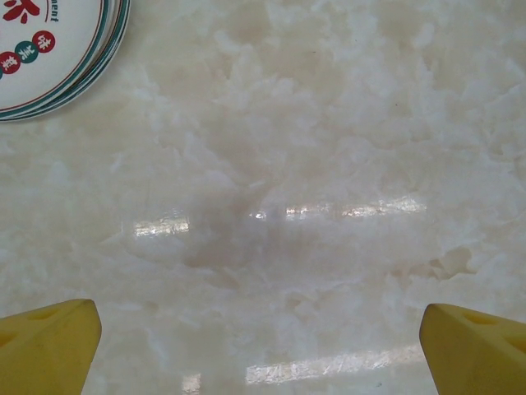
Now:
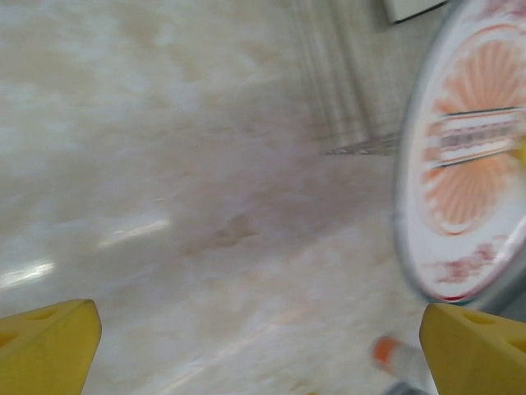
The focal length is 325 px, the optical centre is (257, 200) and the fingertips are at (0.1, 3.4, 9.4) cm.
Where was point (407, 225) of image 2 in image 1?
out of view
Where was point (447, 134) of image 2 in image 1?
out of view
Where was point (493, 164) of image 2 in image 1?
out of view
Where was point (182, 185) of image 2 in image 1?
[407, 201]
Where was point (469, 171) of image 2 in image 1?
out of view
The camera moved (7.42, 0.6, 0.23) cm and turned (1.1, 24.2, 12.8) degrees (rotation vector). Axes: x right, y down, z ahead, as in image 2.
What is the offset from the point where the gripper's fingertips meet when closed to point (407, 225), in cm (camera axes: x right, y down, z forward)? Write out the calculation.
Same point in image 1: out of view, so can't triangulate
Estimated depth ~ 14.5 cm
Right of the camera = (x - centre x) * depth / focal length = (407 - 257) * 14.5 / 325 = 6.7 cm
Down from the camera = (y - centre y) * depth / focal length = (225 - 200) * 14.5 / 325 = 1.1 cm
Offset = (right, down, depth) - fingertips = (6.7, 1.1, 14.5) - (0.1, 3.4, 9.4) = (6.6, -2.3, 5.1) cm
Is that point where the fingertips would close? no
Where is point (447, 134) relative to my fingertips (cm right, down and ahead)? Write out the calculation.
Same point in image 1: out of view, so can't triangulate
Estimated depth ~ 15.9 cm
Right of the camera = (x - centre x) * depth / focal length = (447 - 257) * 15.9 / 325 = 9.3 cm
Down from the camera = (y - centre y) * depth / focal length = (134 - 200) * 15.9 / 325 = -3.2 cm
Offset = (right, down, depth) - fingertips = (9.3, -3.2, 15.9) - (0.1, 3.4, 9.4) = (9.2, -6.6, 6.5) cm
Is that point where the fingertips would close? no
